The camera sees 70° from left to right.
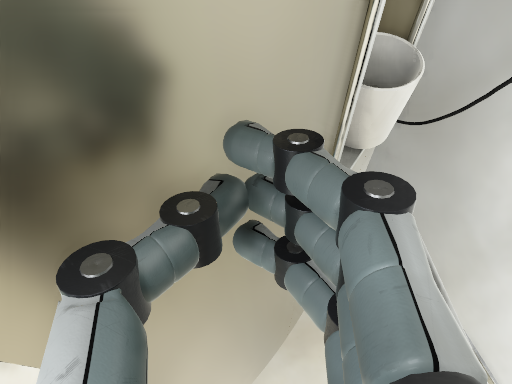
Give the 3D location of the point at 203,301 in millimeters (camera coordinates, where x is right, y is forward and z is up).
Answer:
(-36, 248, -75)

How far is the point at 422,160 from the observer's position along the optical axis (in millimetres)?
964

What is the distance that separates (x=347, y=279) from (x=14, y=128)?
0.075 metres

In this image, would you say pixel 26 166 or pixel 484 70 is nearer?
pixel 26 166

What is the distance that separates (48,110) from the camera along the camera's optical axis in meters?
0.082

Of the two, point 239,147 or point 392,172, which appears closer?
point 239,147

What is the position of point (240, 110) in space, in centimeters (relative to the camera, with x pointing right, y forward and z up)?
(-0.6, 14.2, 3.2)

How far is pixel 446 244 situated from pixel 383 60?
79.3 cm

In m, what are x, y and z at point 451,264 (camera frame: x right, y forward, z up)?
(0.533, 0.988, -0.198)

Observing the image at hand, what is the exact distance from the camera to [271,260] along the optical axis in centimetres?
11.8

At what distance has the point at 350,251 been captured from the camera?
0.212ft

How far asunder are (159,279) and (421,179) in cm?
102.6

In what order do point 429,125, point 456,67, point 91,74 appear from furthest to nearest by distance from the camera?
point 429,125, point 456,67, point 91,74

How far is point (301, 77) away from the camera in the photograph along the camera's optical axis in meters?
0.167

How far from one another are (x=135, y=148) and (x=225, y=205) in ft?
0.106

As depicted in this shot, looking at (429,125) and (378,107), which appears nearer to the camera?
(378,107)

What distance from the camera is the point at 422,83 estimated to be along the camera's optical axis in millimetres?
870

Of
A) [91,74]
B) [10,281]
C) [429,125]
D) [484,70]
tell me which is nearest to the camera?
[91,74]

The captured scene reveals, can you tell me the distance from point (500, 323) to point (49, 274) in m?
1.047

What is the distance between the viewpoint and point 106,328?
2.75 inches

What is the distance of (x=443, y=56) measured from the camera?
0.781 m

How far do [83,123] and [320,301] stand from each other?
78 millimetres

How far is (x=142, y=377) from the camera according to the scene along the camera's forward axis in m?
0.069
